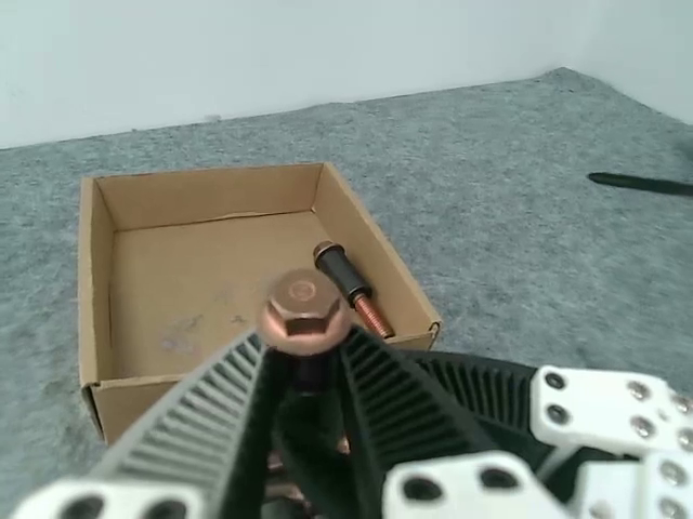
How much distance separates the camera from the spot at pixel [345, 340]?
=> 0.118 meters
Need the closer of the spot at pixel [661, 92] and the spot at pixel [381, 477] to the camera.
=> the spot at pixel [381, 477]
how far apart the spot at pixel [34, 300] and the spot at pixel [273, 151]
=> 0.238 meters
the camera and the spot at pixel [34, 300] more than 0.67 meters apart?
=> no
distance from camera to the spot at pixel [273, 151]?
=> 0.450 meters
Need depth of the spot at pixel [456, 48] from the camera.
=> 0.579 meters
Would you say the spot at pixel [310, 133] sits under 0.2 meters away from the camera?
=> no
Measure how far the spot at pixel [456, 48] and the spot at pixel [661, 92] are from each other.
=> 0.281 meters
